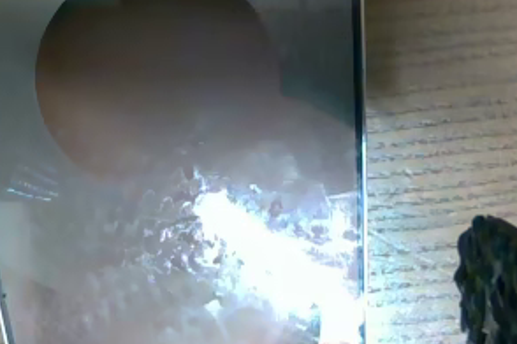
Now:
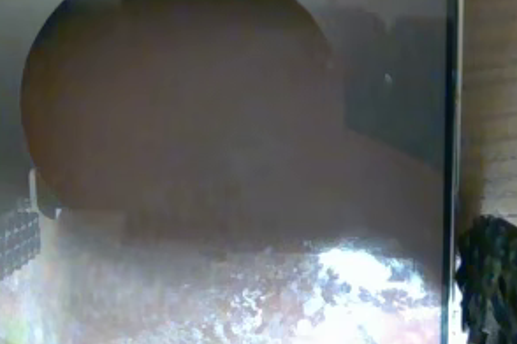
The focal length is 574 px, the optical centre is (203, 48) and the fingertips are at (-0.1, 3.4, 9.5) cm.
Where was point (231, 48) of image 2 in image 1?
[198, 33]
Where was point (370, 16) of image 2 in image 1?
[298, 8]
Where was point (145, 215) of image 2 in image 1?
[129, 165]
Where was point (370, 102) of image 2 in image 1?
[298, 74]
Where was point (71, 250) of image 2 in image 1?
[71, 194]
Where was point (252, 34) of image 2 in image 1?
[214, 23]
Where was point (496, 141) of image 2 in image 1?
[401, 113]
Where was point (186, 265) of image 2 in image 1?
[160, 205]
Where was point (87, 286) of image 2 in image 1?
[81, 223]
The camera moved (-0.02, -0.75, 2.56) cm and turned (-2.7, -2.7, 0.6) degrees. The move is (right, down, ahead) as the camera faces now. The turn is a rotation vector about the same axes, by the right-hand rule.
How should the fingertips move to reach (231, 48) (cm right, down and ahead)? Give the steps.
Match in image 1: (198, 33)
Lens distortion: small
Corrected for the turn = (198, 33) rotated by (2.7, 2.7, -0.6) degrees = (225, 6)
Parallax in y = 6 - 48 = -42 px
Pixels from centre = 6 - 48 = -42 px
Depth = (focal length * move down - pixels from centre * move ahead) / parallax = (574 * (-0.75) - (-42) * 2.56) / (-42) = (-430.5 - (-107.52)) / (-42) = -322.98 / (-42) = 7.7 cm
Right of the camera = (x - centre x) * depth / focal length = (231 - 203) * 7.7 / 574 = 0.4 cm
Down from the camera = (y - centre y) * depth / focal length = (48 - 48) * 7.7 / 574 = 0.0 cm
Offset = (right, down, depth) - fingertips = (0.4, 0.0, 7.7) - (-0.1, 3.4, 9.5) = (0.5, -3.4, -1.8) cm
Between the fingers? no
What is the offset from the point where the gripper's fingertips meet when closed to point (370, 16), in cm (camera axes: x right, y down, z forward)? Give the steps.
Match in image 1: (298, 8)
Lens distortion: small
Corrected for the turn = (298, 8) rotated by (2.7, 2.7, -0.6) degrees = (326, -21)
Parallax in x = 326 - 370 = -44 px
Pixels from centre = 326 - 203 = 123 px
Depth = (focal length * move right - pixels from centre * move ahead) / parallax = (574 * (-0.02) - 123 * 2.56) / (-44) = (-11.48 - 314.88) / (-44) = -326.36 / (-44) = 7.4 cm
Right of the camera = (x - centre x) * depth / focal length = (370 - 203) * 7.4 / 574 = 2.2 cm
Down from the camera = (y - centre y) * depth / focal length = (16 - 48) * 7.4 / 574 = -0.4 cm
Offset = (right, down, depth) - fingertips = (2.2, -0.4, 7.4) - (-0.1, 3.4, 9.5) = (2.3, -3.8, -2.1) cm
Between the fingers? no
